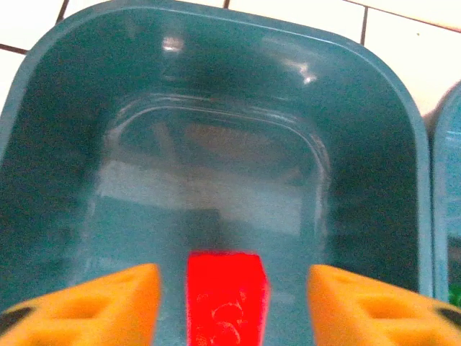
Q1. How much should the hand move in the plane perpendicular to the gripper's axis to point right at the red brick at (226,295)? Round it. Tell me briefly.
A1. Go 0cm to the left and 2cm down.

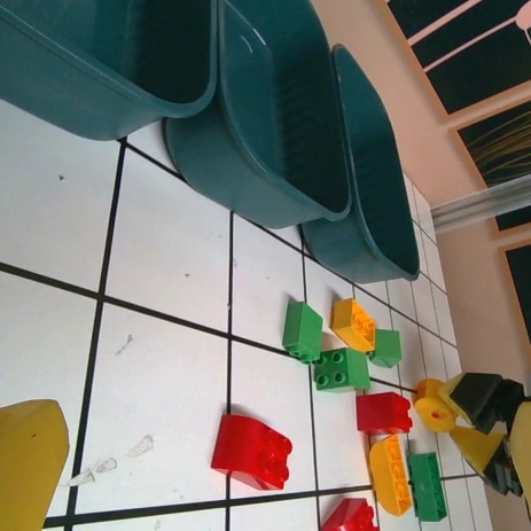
Q2. How much should the hand move in the plane perpendicular to the gripper's axis to point right at the rounded red brick? Round it. Tell me briefly.
A2. Go 2cm to the left and 15cm down.

